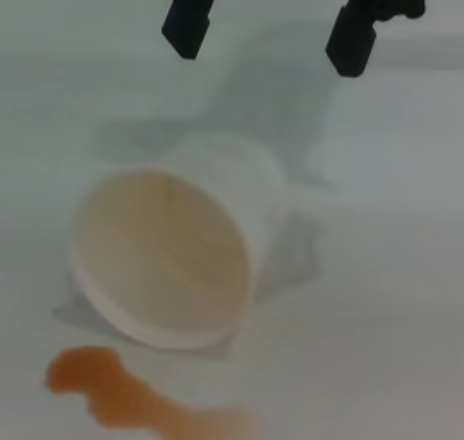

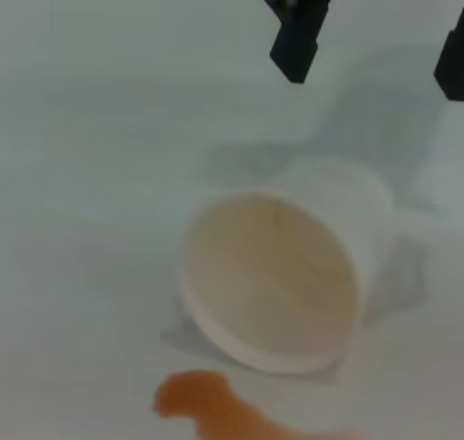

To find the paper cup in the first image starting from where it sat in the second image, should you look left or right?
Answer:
left
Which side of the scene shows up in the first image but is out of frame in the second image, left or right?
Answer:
right
